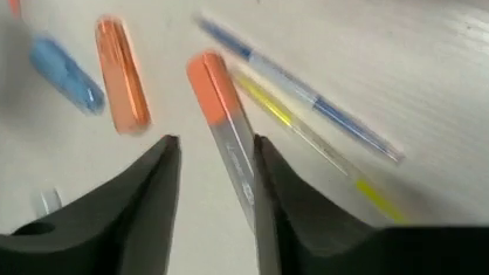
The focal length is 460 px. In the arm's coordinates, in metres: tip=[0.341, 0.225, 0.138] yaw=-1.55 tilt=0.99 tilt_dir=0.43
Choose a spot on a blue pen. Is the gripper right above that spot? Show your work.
Blue pen: at (260, 63)
Going straight down, the gripper lands at: (339, 123)
Offset right in the picture ≈ -0.048 m
Offset up in the picture ≈ 0.034 m
Picture right, in the arm's axes = (cos(yaw), sin(yaw)) = (cos(-1.55), sin(-1.55)) = (0.021, -1.000)
Picture up, in the arm's axes = (-sin(yaw), cos(yaw)) = (1.000, 0.021)
Move = offset right × picture right + offset up × picture up = -0.048 × (0.021, -1.000) + 0.034 × (1.000, 0.021) = (0.033, 0.049) m
Target = tip + move = (0.341, 0.225) + (0.033, 0.049) = (0.374, 0.274) m
Length of the move = √(0.033² + 0.049²) = 0.059 m
Lined up (within 0.02 m)? 0.059 ≥ 0.02, so no
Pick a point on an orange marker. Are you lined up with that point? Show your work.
Orange marker: at (215, 93)
Going straight down, the gripper lands at: (339, 123)
Offset right in the picture ≈ -0.073 m
Offset up in the picture ≈ 0.017 m
Picture right, in the arm's axes = (cos(yaw), sin(yaw)) = (cos(-1.55), sin(-1.55)) = (0.021, -1.000)
Picture up, in the arm's axes = (-sin(yaw), cos(yaw)) = (1.000, 0.021)
Move = offset right × picture right + offset up × picture up = -0.073 × (0.021, -1.000) + 0.017 × (1.000, 0.021) = (0.015, 0.073) m
Target = tip + move = (0.341, 0.225) + (0.015, 0.073) = (0.356, 0.298) m
Length of the move = √(0.015² + 0.073²) = 0.075 m
Lined up (within 0.02 m)? 0.075 ≥ 0.02, so no
